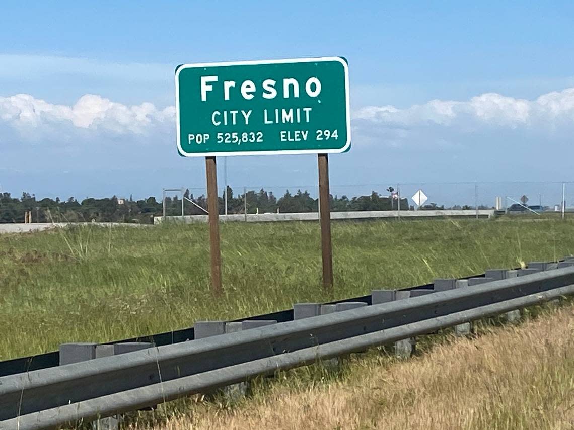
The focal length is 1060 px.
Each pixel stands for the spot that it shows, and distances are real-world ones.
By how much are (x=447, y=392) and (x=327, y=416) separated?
1.22 metres

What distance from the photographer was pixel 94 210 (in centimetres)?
6391

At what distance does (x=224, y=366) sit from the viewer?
23.4ft

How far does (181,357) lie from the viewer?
664 cm

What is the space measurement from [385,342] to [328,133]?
258 inches

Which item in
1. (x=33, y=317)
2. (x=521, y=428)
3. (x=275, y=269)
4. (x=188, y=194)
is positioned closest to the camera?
(x=521, y=428)

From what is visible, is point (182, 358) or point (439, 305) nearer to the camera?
point (182, 358)

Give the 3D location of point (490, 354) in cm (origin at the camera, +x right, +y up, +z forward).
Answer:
(172, -118, 893)

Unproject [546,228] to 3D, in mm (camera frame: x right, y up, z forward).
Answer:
(10186, -515, 41656)

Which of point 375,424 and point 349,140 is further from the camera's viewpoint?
point 349,140

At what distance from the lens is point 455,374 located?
26.6 feet

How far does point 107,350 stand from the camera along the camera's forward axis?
690 centimetres

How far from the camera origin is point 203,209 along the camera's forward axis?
6144 centimetres

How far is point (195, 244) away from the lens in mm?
28891

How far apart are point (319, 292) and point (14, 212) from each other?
55.8 m

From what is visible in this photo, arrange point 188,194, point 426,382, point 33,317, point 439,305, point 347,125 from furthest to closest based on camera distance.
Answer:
point 188,194 > point 347,125 > point 33,317 > point 439,305 > point 426,382

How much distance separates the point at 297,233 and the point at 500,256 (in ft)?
39.8

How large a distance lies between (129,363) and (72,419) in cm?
56

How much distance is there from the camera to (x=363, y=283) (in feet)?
54.4

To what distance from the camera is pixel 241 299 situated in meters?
14.3

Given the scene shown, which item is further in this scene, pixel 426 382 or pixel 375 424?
pixel 426 382

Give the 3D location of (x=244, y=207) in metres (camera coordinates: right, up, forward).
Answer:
(-2.62, 0.46, 65.19)

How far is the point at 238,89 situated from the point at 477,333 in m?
6.00
